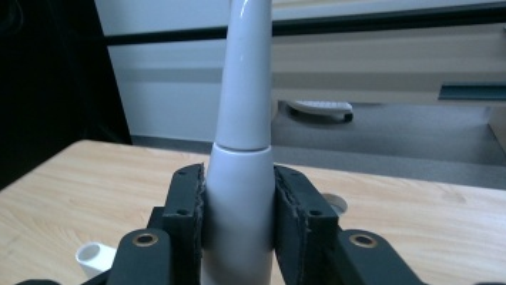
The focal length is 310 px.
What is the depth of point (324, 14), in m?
1.022
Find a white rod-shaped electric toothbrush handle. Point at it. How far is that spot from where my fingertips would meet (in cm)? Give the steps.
Where the fingertips would meet: at (234, 188), depth ≈ 11.2 cm
White rod-shaped electric toothbrush handle: at (238, 213), depth ≈ 8.8 cm
Ahead = object depth - fingertip depth = 8.8 - 11.2 = -2.4 cm
Right of the fingertips ≈ -0.1 cm
Down from the fingertips ≈ 0.6 cm
Total distance = √(ahead² + right² + down²) = √((-2.4)² + (-0.1)² + 0.6²) = 2.5 cm
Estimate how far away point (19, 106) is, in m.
1.261
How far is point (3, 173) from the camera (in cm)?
123.3
